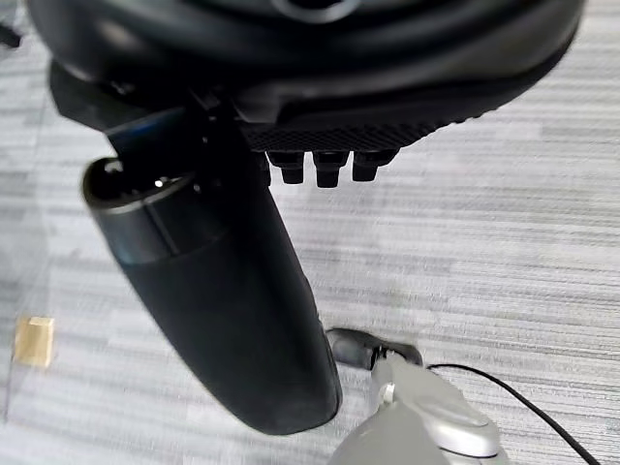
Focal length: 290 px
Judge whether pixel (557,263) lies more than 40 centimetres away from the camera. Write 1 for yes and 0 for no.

1

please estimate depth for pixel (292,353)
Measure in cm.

The camera sees pixel (292,353) at a depth of 7.0 centimetres.

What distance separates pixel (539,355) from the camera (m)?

Pixel (539,355) has a depth from the camera of 0.564 metres.

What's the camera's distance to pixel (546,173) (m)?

Seen from the camera, pixel (546,173) lies at a depth of 0.583 metres.

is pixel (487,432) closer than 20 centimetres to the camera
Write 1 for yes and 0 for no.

0

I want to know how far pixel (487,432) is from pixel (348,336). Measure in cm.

Taking depth into account, pixel (487,432) and pixel (348,336) are 32.9 centimetres apart.

